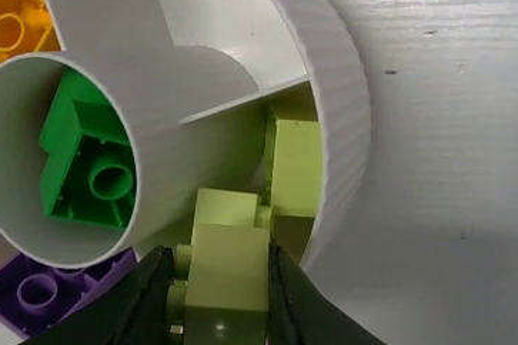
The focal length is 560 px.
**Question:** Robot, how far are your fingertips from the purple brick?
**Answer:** 3.3 in

